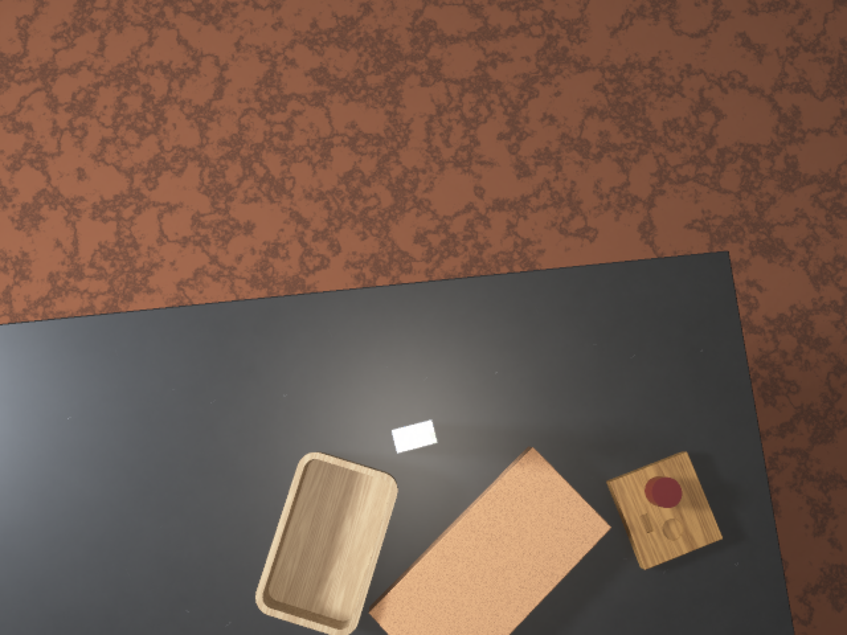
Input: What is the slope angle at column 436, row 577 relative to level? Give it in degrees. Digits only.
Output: 0
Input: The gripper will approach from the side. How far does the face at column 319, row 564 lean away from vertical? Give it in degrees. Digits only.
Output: 90
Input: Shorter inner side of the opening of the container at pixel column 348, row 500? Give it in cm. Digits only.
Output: 9
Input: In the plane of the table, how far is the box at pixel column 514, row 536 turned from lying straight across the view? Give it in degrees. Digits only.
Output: 44
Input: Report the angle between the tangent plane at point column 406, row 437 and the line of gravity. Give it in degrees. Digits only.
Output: 90
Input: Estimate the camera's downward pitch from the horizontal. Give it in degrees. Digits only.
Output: 81
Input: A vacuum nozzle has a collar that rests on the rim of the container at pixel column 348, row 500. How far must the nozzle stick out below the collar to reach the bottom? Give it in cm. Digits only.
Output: 4
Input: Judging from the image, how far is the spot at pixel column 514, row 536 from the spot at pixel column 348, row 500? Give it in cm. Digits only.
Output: 18
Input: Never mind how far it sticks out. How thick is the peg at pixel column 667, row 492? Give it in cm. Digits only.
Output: 3
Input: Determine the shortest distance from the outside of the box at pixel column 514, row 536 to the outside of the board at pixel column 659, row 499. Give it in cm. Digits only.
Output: 2
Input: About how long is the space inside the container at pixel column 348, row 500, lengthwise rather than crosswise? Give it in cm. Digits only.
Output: 15
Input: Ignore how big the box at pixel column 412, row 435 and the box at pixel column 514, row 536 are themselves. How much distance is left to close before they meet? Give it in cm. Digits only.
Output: 8
